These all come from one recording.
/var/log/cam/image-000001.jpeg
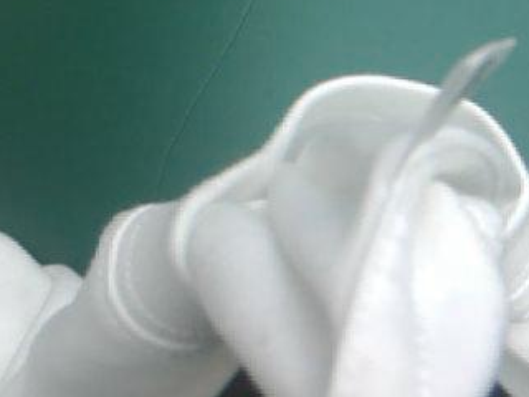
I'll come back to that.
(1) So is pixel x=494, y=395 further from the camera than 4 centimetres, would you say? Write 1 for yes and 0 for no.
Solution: 1
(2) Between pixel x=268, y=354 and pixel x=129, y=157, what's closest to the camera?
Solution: pixel x=268, y=354
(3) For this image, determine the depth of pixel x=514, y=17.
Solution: 27.3 centimetres
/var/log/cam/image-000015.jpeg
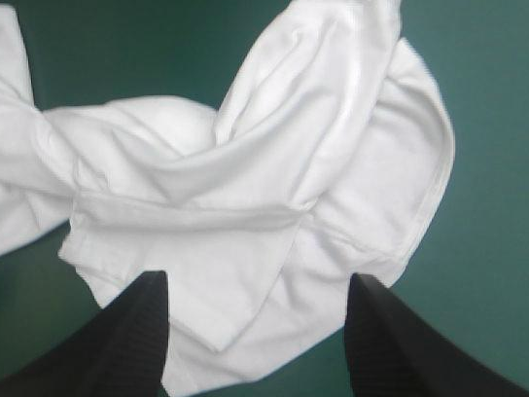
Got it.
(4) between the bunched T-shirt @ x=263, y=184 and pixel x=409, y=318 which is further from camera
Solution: the bunched T-shirt @ x=263, y=184
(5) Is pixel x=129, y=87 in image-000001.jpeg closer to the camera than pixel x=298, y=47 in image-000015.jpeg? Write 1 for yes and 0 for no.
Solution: 1
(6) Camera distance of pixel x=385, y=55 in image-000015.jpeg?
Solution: 38.5 centimetres
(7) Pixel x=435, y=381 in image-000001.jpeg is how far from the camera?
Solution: 8.9 centimetres
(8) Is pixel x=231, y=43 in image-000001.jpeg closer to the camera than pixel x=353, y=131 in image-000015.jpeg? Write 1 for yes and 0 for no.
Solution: 1
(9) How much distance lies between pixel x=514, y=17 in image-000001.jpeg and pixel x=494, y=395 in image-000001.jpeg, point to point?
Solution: 21.3 centimetres
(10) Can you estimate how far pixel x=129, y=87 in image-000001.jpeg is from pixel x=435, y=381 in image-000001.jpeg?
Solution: 22.0 centimetres
